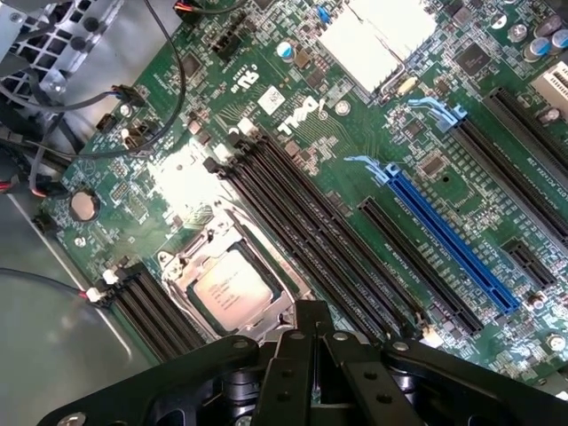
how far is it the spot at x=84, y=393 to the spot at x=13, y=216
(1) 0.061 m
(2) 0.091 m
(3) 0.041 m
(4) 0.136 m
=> 4
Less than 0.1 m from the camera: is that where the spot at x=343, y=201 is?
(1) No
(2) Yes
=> 1
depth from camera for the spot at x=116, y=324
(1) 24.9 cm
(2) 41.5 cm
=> 1
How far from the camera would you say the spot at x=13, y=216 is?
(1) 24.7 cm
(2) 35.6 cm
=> 1
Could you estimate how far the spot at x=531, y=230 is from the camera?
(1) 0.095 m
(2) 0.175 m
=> 2
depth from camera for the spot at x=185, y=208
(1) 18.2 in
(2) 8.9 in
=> 2
